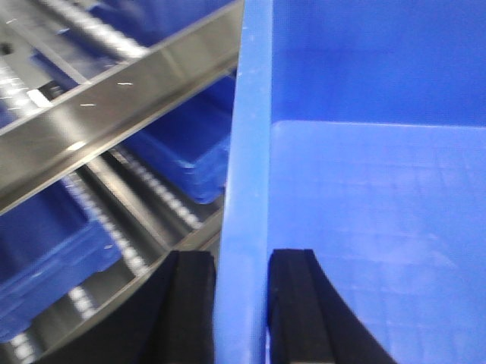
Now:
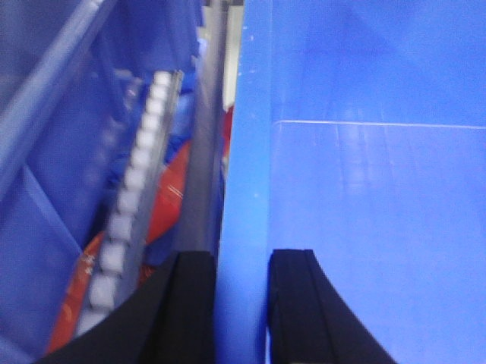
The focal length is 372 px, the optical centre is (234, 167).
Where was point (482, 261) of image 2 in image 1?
[482, 260]
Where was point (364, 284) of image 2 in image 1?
[363, 284]
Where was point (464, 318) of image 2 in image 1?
[464, 317]
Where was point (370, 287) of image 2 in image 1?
[370, 287]
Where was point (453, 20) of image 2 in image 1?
[453, 18]
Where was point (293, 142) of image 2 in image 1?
[292, 142]
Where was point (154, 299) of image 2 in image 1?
on the gripper
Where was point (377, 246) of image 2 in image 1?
[376, 246]
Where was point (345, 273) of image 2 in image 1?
[345, 273]
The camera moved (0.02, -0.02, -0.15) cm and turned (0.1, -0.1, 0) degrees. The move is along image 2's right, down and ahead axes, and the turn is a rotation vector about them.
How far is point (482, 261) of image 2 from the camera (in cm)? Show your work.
Match in image 1: (482, 260)
Lens distortion: small
Corrected for the turn = (482, 260) rotated by (-0.1, 0.1, 0) degrees = (483, 261)
Disparity in x = 483 - 482 = 1 px, too small to triangulate
Depth by eye ~ 27.7 cm
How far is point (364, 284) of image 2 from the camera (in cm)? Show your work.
Match in image 1: (363, 284)
Lens distortion: small
Corrected for the turn = (363, 284) rotated by (-0.1, 0.1, 0) degrees = (364, 285)
Disparity in y = 285 - 284 = 1 px, too small to triangulate
Depth by eye ~ 26.6 cm
